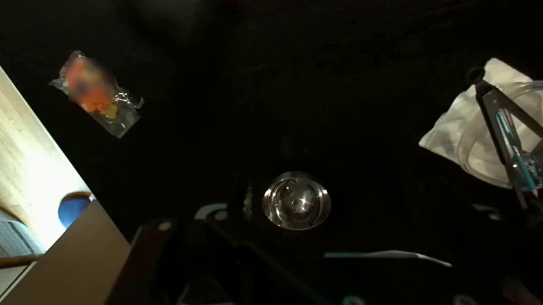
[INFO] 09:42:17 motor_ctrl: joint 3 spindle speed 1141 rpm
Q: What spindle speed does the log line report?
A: 1141 rpm
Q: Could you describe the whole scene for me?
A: A dark tabletop fills most of the view, with a small shiny metal bowl near the middle and a clear plastic packet with something orange inside at the upper left. On the right there is some white material with a clear, rounded item and a dark tool-like object over it. A brightly lit floor shows past the table's edge on the left.
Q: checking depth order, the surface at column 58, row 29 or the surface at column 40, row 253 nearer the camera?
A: the surface at column 58, row 29
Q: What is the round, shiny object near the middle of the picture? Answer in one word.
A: Bowl
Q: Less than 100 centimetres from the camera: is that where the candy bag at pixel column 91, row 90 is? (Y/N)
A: Y
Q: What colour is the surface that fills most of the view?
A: Black
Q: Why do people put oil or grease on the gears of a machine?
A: It reduces friction between the teeth, so the gears run smoothly and wear out more slowly.
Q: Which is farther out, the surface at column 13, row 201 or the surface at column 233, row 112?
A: the surface at column 13, row 201
